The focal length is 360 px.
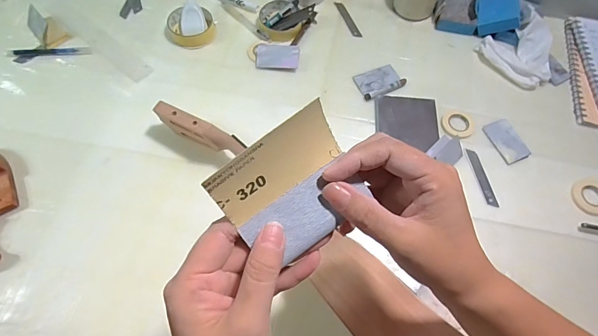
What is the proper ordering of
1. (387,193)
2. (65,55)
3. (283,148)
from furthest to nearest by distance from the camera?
(65,55), (387,193), (283,148)

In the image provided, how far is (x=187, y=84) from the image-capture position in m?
0.63

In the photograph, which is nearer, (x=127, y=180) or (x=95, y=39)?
(x=127, y=180)

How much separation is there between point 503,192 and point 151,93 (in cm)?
58.2

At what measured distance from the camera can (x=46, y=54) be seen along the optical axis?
641 mm

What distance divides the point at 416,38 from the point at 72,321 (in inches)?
27.70

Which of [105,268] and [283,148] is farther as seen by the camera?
[105,268]

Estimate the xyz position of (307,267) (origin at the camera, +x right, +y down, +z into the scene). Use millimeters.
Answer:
(5, 63, 233)

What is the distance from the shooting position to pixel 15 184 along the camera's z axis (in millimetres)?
537

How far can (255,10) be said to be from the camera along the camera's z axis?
67.9cm

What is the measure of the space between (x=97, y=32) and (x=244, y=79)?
11.35 inches

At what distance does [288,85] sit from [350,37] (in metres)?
0.16

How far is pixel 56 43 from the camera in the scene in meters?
0.65

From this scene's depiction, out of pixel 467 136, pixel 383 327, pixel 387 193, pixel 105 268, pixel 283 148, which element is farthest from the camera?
pixel 467 136

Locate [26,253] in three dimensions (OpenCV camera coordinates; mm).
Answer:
(-368, 116, 505)

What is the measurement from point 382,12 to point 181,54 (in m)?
0.39

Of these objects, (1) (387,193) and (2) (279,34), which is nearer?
(1) (387,193)

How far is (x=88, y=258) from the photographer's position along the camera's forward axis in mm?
511

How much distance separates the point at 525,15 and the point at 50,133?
82.4cm

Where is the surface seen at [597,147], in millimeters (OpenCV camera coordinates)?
(489, -33, 582)

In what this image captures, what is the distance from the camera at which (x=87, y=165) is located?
0.56 meters

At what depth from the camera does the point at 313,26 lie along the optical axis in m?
0.68

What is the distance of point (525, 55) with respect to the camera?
0.65 metres
